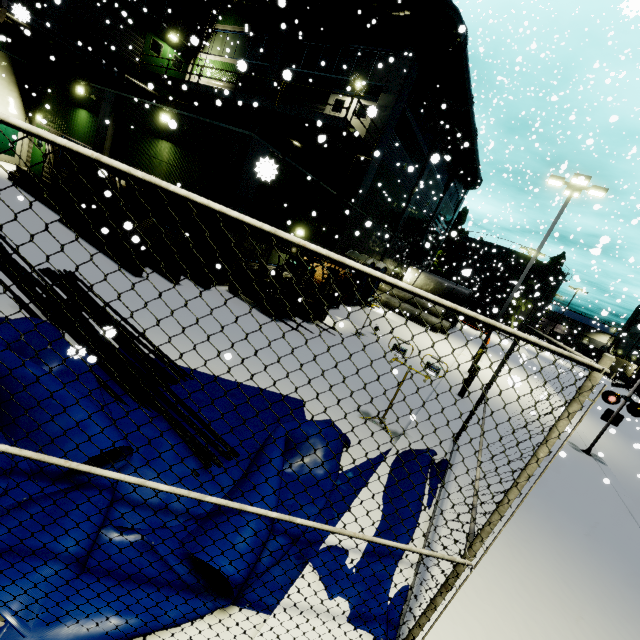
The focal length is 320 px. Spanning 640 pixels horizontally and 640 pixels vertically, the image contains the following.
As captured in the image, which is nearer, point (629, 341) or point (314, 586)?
point (314, 586)

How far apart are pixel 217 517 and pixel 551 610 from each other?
14.0 feet

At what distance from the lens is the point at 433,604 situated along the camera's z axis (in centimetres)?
236

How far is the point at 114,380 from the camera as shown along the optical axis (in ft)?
15.3

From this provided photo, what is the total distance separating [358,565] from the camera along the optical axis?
346 cm

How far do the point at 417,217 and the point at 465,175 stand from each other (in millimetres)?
11100

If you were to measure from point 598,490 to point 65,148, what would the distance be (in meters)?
11.5

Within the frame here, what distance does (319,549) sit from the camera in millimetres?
3451

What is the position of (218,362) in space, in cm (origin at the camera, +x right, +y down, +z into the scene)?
(-210, 88, 661)

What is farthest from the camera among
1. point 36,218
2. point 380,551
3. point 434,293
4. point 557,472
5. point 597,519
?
point 434,293

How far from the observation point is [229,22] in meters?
20.8

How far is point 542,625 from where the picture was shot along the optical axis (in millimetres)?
3699

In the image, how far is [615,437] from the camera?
15391 mm

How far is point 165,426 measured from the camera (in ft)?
13.7

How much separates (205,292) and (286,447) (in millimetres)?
7304

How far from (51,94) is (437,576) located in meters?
24.3

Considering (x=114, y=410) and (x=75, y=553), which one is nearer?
(x=75, y=553)

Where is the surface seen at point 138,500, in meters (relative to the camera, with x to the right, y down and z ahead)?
(-1.85, 1.84, 3.26)

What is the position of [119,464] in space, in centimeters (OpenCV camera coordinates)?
(-212, 153, 338)

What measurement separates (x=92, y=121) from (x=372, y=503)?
62.2ft

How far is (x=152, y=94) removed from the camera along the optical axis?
20281mm

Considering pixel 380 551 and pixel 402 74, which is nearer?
pixel 380 551

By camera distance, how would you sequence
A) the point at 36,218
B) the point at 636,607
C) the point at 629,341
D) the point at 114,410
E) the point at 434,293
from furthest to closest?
the point at 629,341
the point at 434,293
the point at 36,218
the point at 636,607
the point at 114,410
